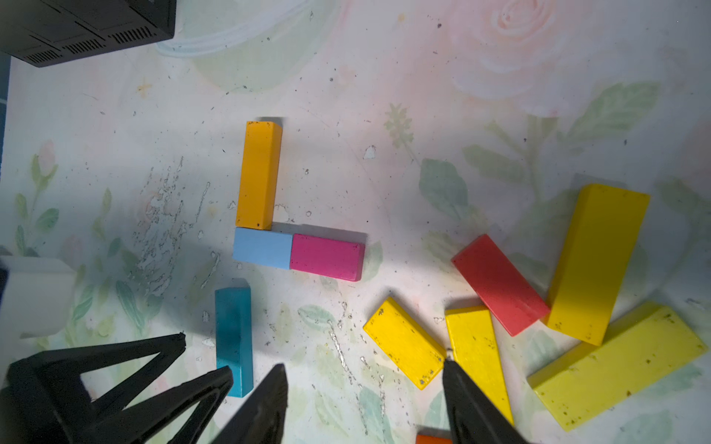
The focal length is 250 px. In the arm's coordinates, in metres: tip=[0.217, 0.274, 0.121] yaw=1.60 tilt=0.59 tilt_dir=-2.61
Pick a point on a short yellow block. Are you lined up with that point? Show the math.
Short yellow block: at (406, 343)
Spot straight below the gripper: (398, 305)
Error right in the image ≈ 0.006 m
Error up in the image ≈ -0.024 m
Image right, in the arm's axes = (cos(yaw), sin(yaw)) = (cos(1.60), sin(1.60)) = (-0.029, 1.000)
Image up, in the arm's axes = (-sin(yaw), cos(yaw)) = (-1.000, -0.029)
Move = error right × image right + error up × image up = 0.006 × (-0.029, 1.000) + (-0.024) × (-1.000, -0.029) = (0.024, 0.007) m
New position = tip + move = (0.217, 0.274) + (0.024, 0.007) = (0.241, 0.281) m
Distance to move = √(0.024² + 0.007²) = 0.025 m
Lined up (within 0.02 m)? 0.025 ≥ 0.02, so no
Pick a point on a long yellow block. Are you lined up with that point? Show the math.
Long yellow block: at (650, 344)
Spot straight below the gripper: (398, 305)
Error right in the image ≈ 0.147 m
Error up in the image ≈ -0.009 m
Image right, in the arm's axes = (cos(yaw), sin(yaw)) = (cos(1.60), sin(1.60)) = (-0.029, 1.000)
Image up, in the arm's axes = (-sin(yaw), cos(yaw)) = (-1.000, -0.029)
Move = error right × image right + error up × image up = 0.147 × (-0.029, 1.000) + (-0.009) × (-1.000, -0.029) = (0.005, 0.147) m
New position = tip + move = (0.217, 0.274) + (0.005, 0.147) = (0.222, 0.421) m
Distance to move = √(0.005² + 0.147²) = 0.147 m
Lined up (within 0.02 m)? 0.147 ≥ 0.02, so no
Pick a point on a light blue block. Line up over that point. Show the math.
Light blue block: at (263, 247)
Spot straight below the gripper: (398, 305)
Error right in the image ≈ -0.119 m
Error up in the image ≈ 0.039 m
Image right, in the arm's axes = (cos(yaw), sin(yaw)) = (cos(1.60), sin(1.60)) = (-0.029, 1.000)
Image up, in the arm's axes = (-sin(yaw), cos(yaw)) = (-1.000, -0.029)
Move = error right × image right + error up × image up = -0.119 × (-0.029, 1.000) + 0.039 × (-1.000, -0.029) = (-0.036, -0.120) m
New position = tip + move = (0.217, 0.274) + (-0.036, -0.120) = (0.181, 0.154) m
Distance to move = √((-0.036)² + (-0.120)²) = 0.125 m
Lined up to begin with (within 0.02 m)? 0.125 ≥ 0.02, so no
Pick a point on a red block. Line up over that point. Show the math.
Red block: at (512, 299)
Spot straight below the gripper: (398, 305)
Error right in the image ≈ 0.075 m
Error up in the image ≈ 0.011 m
Image right, in the arm's axes = (cos(yaw), sin(yaw)) = (cos(1.60), sin(1.60)) = (-0.029, 1.000)
Image up, in the arm's axes = (-sin(yaw), cos(yaw)) = (-1.000, -0.029)
Move = error right × image right + error up × image up = 0.075 × (-0.029, 1.000) + 0.011 × (-1.000, -0.029) = (-0.013, 0.075) m
New position = tip + move = (0.217, 0.274) + (-0.013, 0.075) = (0.204, 0.349) m
Distance to move = √((-0.013)² + 0.075²) = 0.076 m
Lined up to begin with (within 0.02 m)? 0.076 ≥ 0.02, so no
